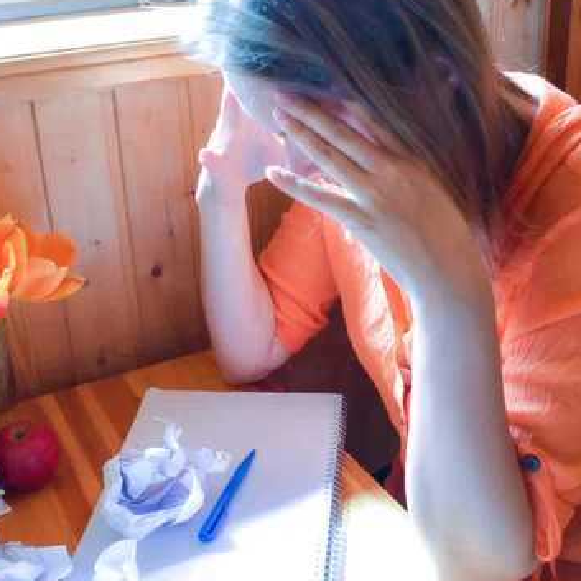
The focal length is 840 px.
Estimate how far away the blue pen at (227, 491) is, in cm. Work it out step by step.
Edges: (251, 450), (203, 543)
True size across the line of sight ≈ 10.3 cm
Size in pixels = sqrt((251 - 203)^2 + (543 - 450)^2) = 105 px
Distance from the camera = focal length * true size / size in pixels = 840 * 10.3 / 105 = 82.4 cm
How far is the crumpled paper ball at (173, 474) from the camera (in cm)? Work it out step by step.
Edges: (180, 428), (114, 530)
True size across the line of sight ≈ 12.1 cm
Size in pixels = sqrt((180 - 114)^2 + (530 - 428)^2) = 121 px
Distance from the camera = focal length * true size / size in pixels = 840 * 12.1 / 121 = 84.0 cm
